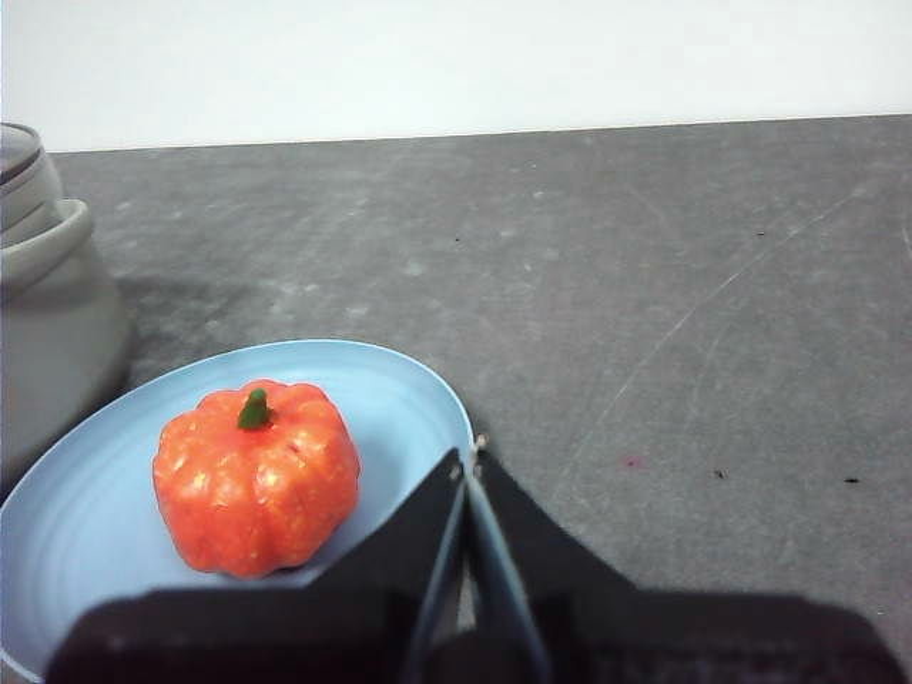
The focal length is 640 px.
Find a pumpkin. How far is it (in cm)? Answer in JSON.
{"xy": [258, 478], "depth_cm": 23.0}
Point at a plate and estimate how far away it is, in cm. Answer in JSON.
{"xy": [86, 513], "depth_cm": 29.1}
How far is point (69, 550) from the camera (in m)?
0.275
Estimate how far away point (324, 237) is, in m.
0.538
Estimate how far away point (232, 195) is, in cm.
64.2
